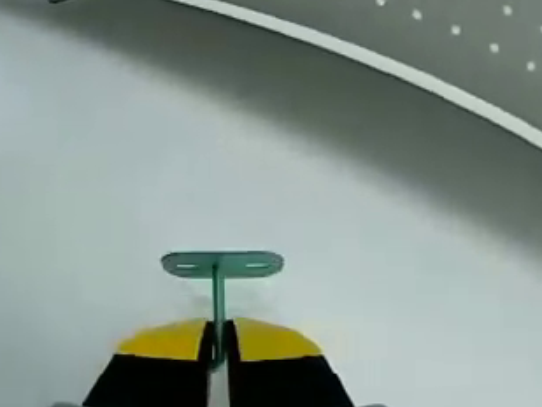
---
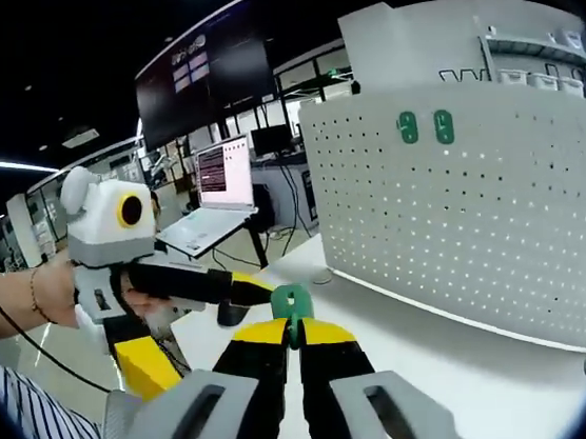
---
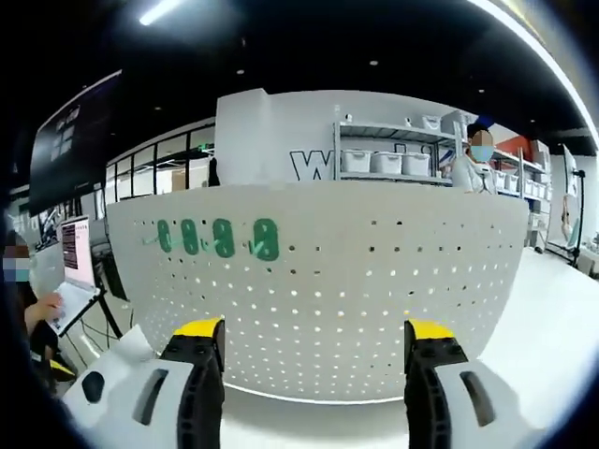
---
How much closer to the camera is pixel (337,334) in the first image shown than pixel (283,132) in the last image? 230 centimeters
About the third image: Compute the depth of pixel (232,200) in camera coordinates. 19 centimeters
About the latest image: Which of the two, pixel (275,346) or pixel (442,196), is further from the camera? pixel (275,346)
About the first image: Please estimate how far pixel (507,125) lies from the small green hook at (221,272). 21 centimeters
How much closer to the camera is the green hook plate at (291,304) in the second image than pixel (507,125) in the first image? 9 centimeters
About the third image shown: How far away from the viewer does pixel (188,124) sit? 293 centimeters
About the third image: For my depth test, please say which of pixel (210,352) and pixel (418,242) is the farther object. pixel (418,242)
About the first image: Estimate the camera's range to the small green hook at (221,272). 13 centimeters
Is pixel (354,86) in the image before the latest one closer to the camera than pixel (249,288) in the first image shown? no
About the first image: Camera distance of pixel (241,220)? 18 centimeters
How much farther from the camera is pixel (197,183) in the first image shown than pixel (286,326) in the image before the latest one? 9 centimeters
